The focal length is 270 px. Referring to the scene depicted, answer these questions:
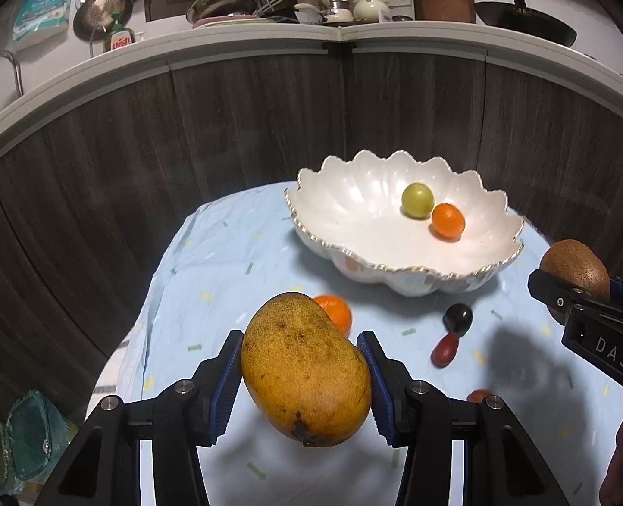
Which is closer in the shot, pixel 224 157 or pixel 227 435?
pixel 227 435

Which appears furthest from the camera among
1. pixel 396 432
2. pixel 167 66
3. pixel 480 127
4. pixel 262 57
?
pixel 262 57

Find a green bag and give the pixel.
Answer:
(16, 446)

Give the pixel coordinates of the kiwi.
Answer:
(576, 269)

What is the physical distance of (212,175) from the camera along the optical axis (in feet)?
1.69

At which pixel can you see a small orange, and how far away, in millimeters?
(448,221), 298 millimeters

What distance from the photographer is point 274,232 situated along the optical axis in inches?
13.97

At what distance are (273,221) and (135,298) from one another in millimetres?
390

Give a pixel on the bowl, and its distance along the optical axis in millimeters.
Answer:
[348, 217], 362 millimeters

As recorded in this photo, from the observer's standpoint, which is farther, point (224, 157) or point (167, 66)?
point (224, 157)

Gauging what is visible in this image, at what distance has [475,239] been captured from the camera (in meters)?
0.30

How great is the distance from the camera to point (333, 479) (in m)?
0.12

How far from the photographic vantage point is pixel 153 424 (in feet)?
0.17

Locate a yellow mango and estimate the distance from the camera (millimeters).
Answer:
[305, 370], 86 millimeters

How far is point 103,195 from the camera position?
1.215 ft

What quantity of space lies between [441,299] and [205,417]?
24.6 centimetres

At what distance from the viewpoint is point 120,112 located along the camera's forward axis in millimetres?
328

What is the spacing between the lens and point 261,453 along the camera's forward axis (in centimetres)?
14.2

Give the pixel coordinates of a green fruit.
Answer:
(417, 199)

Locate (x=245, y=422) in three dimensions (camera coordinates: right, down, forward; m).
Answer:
(-0.048, 0.123, 0.161)

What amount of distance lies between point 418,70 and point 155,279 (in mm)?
631

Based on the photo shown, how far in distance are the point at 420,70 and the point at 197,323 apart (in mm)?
623

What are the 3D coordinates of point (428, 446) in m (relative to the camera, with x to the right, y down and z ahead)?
(0.030, 0.047, 0.048)
